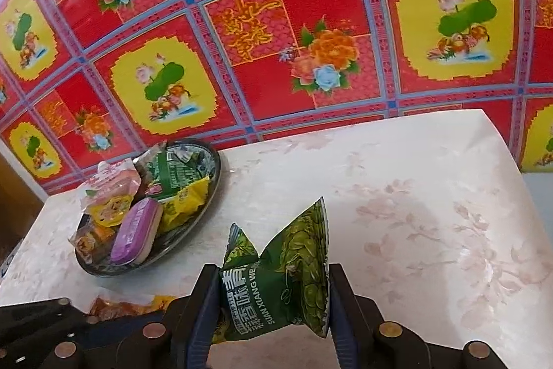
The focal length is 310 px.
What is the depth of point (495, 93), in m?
0.234
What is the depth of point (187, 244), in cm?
23.8
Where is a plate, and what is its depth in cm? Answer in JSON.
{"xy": [209, 157], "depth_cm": 29.2}
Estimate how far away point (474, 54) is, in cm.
21.2
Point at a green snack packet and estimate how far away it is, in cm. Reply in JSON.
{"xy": [275, 289], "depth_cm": 10.3}
